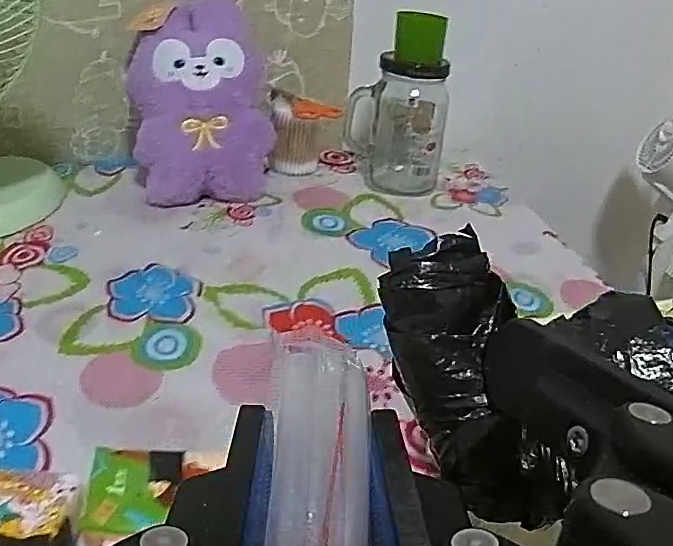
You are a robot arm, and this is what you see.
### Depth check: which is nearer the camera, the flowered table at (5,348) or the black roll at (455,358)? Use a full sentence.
When the flowered table at (5,348) and the black roll at (455,358) are compared by distance to the camera, the closer is the black roll.

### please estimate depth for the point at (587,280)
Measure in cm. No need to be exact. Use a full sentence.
The point at (587,280) sits 53 cm from the camera.

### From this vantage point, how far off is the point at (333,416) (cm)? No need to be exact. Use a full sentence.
From the lens, the point at (333,416) is about 12 cm away.

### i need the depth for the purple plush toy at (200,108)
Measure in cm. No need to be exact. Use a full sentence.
The distance from the camera to the purple plush toy at (200,108) comes out to 56 cm.

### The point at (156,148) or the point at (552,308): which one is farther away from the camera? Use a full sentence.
As for the point at (156,148) and the point at (552,308), the farther away is the point at (156,148).

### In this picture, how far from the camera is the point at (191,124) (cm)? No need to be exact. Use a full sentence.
The camera sees the point at (191,124) at a depth of 56 cm.

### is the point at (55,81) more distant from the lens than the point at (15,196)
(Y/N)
Y.

